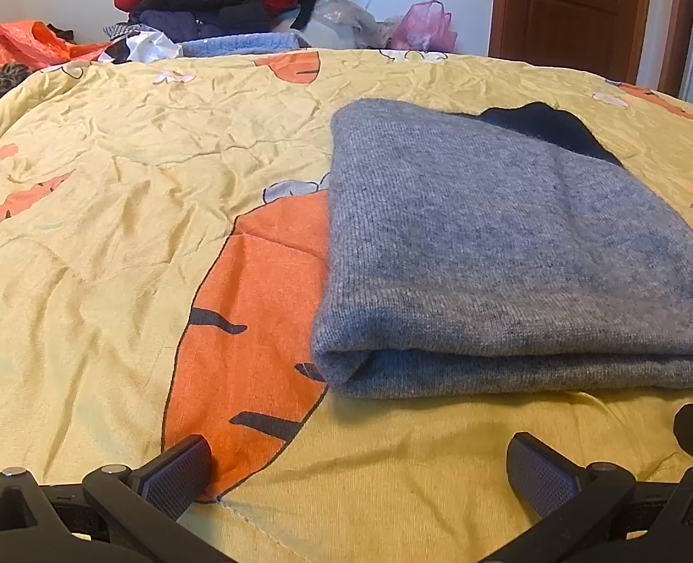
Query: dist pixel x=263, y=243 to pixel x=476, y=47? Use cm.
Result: 237.8 cm
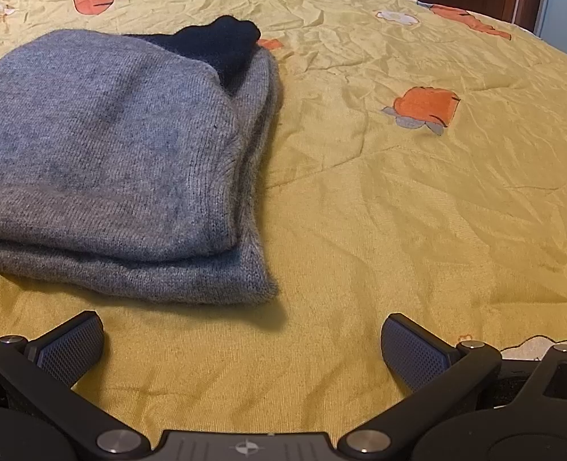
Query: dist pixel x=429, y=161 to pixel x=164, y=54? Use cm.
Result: 17.8 cm
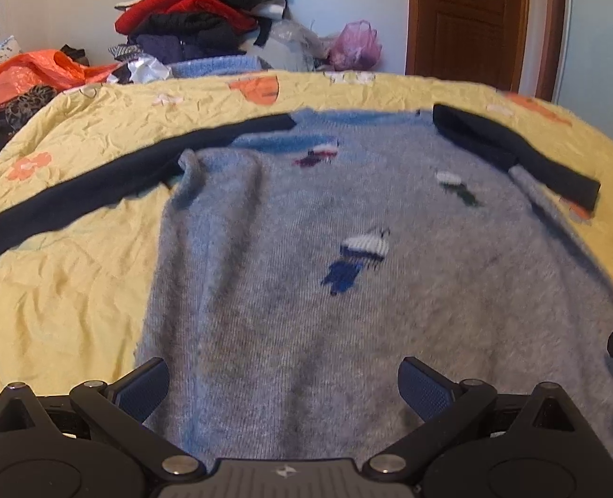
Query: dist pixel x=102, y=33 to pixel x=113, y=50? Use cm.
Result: 91.3 cm
